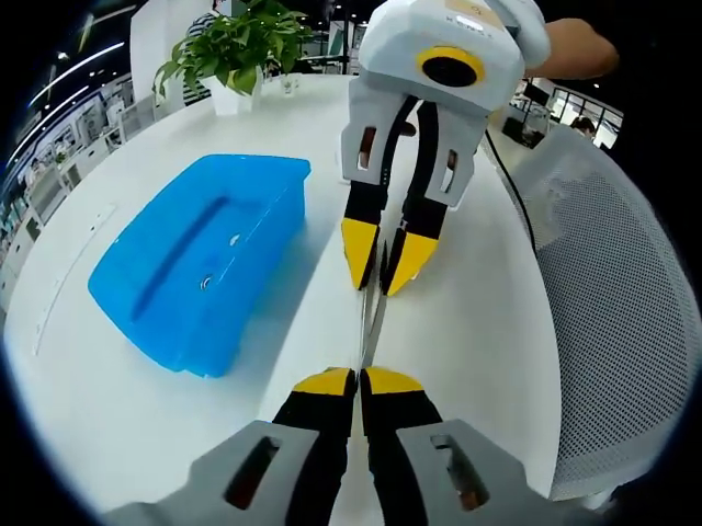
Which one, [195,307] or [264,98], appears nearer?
[195,307]

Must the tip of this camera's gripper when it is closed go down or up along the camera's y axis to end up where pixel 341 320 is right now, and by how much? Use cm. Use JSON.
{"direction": "up", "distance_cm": 2.3}

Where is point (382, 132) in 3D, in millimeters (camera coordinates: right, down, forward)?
(15, -74, 114)

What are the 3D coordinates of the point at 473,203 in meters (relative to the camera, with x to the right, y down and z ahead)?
(0.142, -0.074, 0.249)

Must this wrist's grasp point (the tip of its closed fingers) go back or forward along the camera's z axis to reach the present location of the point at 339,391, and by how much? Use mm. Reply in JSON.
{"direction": "back", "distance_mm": 34}

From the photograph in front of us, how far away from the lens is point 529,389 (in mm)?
115

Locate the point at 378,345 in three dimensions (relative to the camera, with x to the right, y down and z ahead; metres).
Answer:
(0.014, 0.050, 0.136)

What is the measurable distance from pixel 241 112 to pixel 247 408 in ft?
2.132

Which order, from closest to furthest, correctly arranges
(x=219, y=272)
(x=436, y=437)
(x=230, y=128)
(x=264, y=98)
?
(x=436, y=437), (x=219, y=272), (x=230, y=128), (x=264, y=98)

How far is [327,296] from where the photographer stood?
155mm

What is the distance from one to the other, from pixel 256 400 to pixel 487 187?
357 millimetres

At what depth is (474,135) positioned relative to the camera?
110mm

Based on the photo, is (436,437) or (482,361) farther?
(482,361)

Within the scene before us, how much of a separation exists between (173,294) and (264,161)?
131 millimetres

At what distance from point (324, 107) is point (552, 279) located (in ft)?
1.915

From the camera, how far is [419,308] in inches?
6.09

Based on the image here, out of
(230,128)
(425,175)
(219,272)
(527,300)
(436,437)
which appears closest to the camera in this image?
(436,437)

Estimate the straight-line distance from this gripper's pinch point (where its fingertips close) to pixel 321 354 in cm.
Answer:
2.8

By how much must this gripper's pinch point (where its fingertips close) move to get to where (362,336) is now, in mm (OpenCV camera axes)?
(0, -14, 23)

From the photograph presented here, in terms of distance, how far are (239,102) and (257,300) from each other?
0.578 metres

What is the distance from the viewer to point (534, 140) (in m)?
3.412

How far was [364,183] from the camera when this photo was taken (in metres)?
0.125

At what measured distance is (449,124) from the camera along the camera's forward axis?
0.108 m

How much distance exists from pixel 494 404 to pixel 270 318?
0.159 m

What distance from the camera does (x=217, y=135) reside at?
13.85 inches

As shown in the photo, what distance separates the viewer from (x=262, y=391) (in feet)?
0.360
